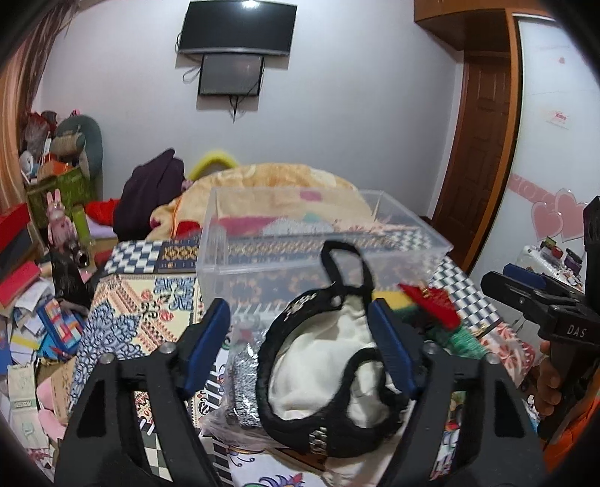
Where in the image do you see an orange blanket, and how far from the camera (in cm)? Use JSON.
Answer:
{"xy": [270, 180], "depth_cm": 82.6}

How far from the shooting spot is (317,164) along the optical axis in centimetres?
168.9

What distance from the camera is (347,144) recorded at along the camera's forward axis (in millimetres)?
1662

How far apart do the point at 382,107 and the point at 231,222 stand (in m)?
1.81

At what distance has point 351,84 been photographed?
4.609 ft

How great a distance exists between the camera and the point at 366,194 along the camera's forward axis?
1.113ft

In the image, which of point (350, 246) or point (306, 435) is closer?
point (306, 435)

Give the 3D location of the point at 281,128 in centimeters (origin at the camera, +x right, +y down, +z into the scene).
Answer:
(-13.0, -78.9, 146.9)

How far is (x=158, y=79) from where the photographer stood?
3.331 feet

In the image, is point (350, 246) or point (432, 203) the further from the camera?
point (432, 203)

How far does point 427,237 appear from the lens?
0.25m

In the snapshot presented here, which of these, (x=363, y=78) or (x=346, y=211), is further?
(x=363, y=78)

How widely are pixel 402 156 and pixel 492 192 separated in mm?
1004

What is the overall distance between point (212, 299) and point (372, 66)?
195.2cm

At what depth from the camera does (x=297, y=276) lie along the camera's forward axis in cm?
17.6

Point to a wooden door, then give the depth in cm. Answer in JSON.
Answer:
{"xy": [480, 150], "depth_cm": 151.5}

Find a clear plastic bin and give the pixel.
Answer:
(321, 237)

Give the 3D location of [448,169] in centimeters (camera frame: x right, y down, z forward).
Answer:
(154.2, -75.4, 196.0)

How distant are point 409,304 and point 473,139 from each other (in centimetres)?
231.0

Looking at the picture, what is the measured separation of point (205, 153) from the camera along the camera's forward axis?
1.40 m
